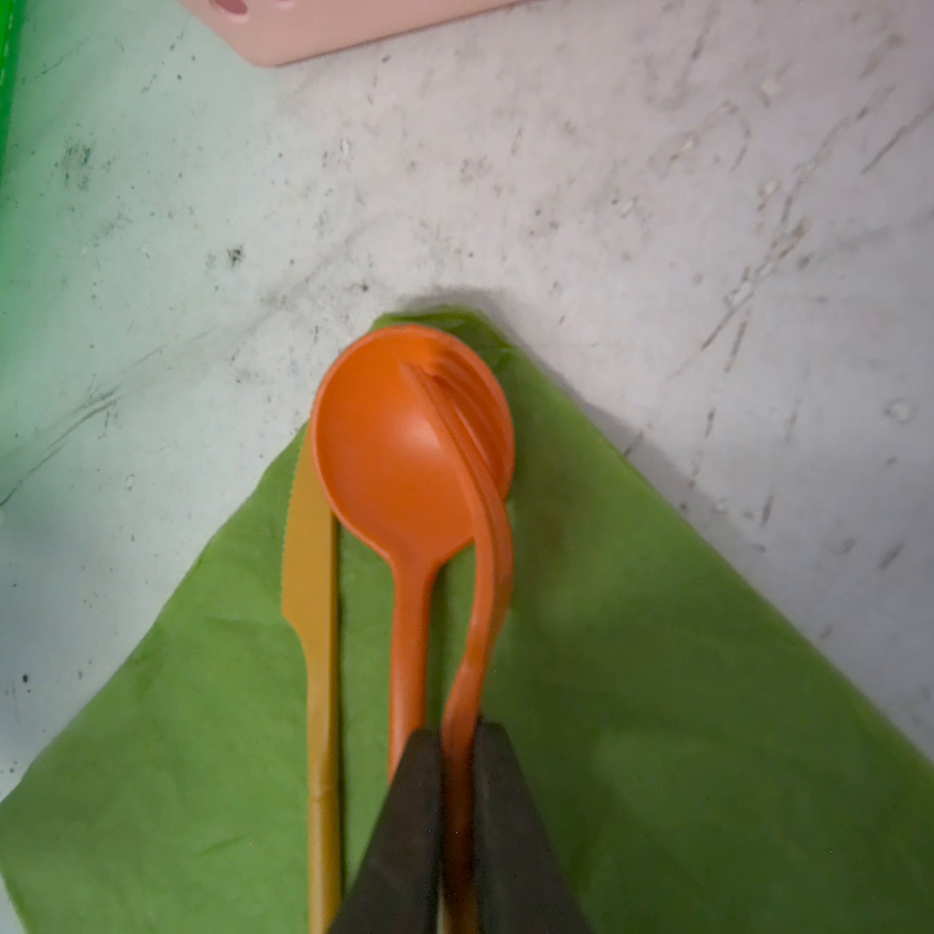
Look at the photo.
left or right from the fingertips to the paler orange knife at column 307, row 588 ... left
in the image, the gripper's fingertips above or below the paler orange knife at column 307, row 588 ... below
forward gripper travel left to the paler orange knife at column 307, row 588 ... 1.3 inches
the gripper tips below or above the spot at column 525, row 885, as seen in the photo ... above
